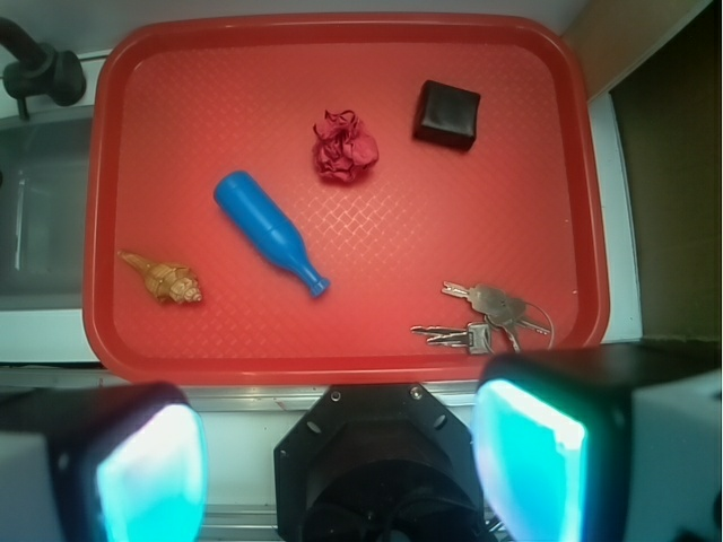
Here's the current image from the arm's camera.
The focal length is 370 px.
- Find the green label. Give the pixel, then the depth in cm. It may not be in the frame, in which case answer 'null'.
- null
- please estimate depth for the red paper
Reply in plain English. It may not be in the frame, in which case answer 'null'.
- I'd say 27.4 cm.
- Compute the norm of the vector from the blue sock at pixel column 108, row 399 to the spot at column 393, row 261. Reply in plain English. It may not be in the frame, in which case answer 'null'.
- null
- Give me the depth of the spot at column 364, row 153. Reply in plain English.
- Roughly 27.3 cm from the viewpoint.
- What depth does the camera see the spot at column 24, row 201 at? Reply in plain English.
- I'd say 30.1 cm.
